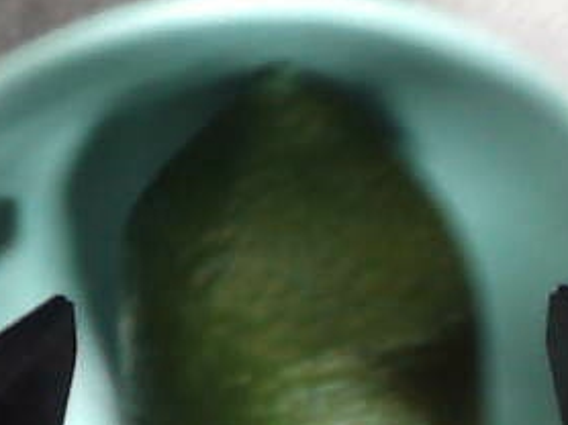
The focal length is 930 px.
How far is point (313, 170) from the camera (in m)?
0.12
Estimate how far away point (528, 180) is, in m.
0.14
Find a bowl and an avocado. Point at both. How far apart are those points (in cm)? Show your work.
Bowl: pixel (566, 135), depth: about 12.5 cm
Avocado: pixel (301, 362), depth: about 11.4 cm
Gap across the image: about 4.5 cm
Depth gap = 12.5 - 11.4 = 1.1 cm
Total distance = sqrt(gap across the image^2 + depth gap^2) = sqrt(4.5^2 + 1.1^2) = 4.6 cm
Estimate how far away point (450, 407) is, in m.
0.12
